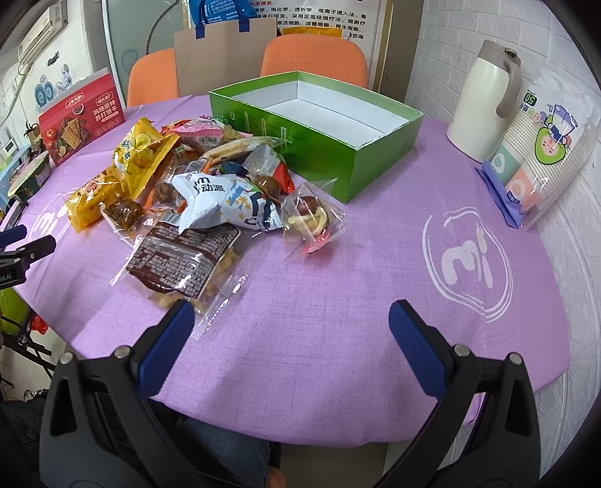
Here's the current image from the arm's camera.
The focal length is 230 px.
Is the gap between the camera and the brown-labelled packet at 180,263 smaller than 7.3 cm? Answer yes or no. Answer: no
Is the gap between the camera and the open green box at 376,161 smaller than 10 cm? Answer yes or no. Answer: no
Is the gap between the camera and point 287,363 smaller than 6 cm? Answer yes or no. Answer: no
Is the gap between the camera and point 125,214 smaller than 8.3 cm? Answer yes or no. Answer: no
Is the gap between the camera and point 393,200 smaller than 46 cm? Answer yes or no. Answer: yes
